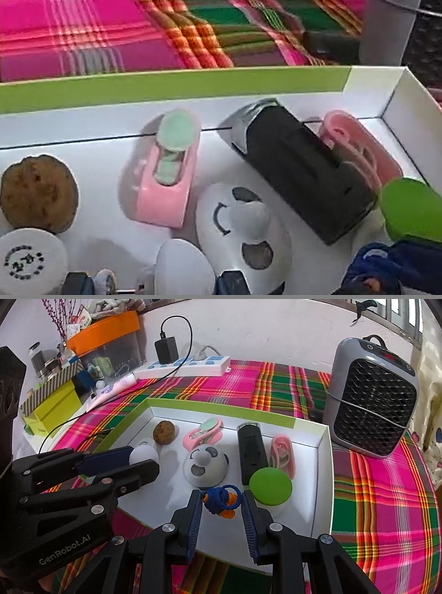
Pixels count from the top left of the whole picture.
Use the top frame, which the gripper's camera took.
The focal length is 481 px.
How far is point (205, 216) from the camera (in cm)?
16.1
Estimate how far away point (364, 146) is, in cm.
20.7
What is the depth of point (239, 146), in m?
0.208
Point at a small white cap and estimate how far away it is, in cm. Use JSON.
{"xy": [107, 291], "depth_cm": 11.9}
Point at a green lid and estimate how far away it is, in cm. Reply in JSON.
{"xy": [417, 209], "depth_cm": 16.0}
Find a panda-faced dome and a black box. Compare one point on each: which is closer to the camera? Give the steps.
Panda-faced dome: at (244, 230), depth ~ 15.8 cm
Black box: at (304, 171), depth ~ 18.5 cm
Depths: 15.8 < 18.5
Closer: panda-faced dome
